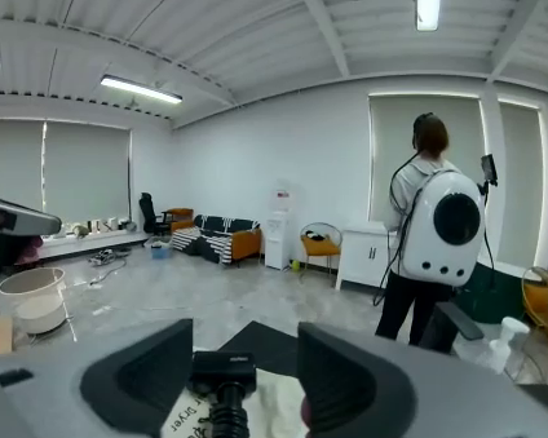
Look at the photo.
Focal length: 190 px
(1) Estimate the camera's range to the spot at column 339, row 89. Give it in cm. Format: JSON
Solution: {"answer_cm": 246.7}
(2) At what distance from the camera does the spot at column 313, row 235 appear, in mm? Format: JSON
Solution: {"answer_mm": 2459}
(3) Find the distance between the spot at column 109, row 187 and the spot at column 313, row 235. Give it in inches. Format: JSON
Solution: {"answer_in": 151.5}
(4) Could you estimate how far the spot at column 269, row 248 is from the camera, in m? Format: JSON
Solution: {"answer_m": 2.880}
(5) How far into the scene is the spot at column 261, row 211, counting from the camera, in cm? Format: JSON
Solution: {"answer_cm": 320.2}
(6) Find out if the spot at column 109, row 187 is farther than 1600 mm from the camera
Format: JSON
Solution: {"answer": true}
